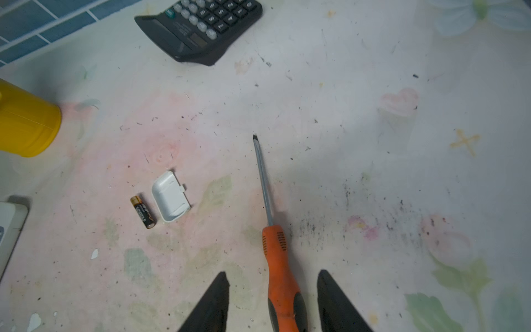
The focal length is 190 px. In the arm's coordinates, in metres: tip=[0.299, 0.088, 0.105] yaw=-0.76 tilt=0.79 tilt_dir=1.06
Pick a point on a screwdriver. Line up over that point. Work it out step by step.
Screwdriver: at (286, 305)
Spot straight below the gripper: (289, 260)
Offset right in the picture ≈ -0.001 m
Offset up in the picture ≈ -0.029 m
Picture right, in the arm's axes = (cos(yaw), sin(yaw)) = (cos(-0.76), sin(-0.76)) = (0.725, -0.689)
Picture up, in the arm's axes = (-sin(yaw), cos(yaw)) = (0.689, 0.725)
Move = offset right × picture right + offset up × picture up = -0.001 × (0.725, -0.689) + (-0.029) × (0.689, 0.725) = (-0.021, -0.020) m
Goal = tip + move = (0.299, 0.088) + (-0.021, -0.020) = (0.278, 0.068) m
Length of the move = √((-0.021)² + (-0.020)²) = 0.029 m
Lined up before moving (within 0.02 m)? 0.029 ≥ 0.02, so no
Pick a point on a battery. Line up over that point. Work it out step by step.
Battery: at (144, 215)
Spot straight below the gripper: (289, 260)
Offset right in the picture ≈ -0.168 m
Offset up in the picture ≈ 0.043 m
Picture right, in the arm's axes = (cos(yaw), sin(yaw)) = (cos(-0.76), sin(-0.76)) = (0.725, -0.689)
Picture up, in the arm's axes = (-sin(yaw), cos(yaw)) = (0.689, 0.725)
Move = offset right × picture right + offset up × picture up = -0.168 × (0.725, -0.689) + 0.043 × (0.689, 0.725) = (-0.092, 0.147) m
Goal = tip + move = (0.299, 0.088) + (-0.092, 0.147) = (0.207, 0.235) m
Length of the move = √((-0.092)² + 0.147²) = 0.173 m
Lined up before moving (within 0.02 m)? 0.173 ≥ 0.02, so no
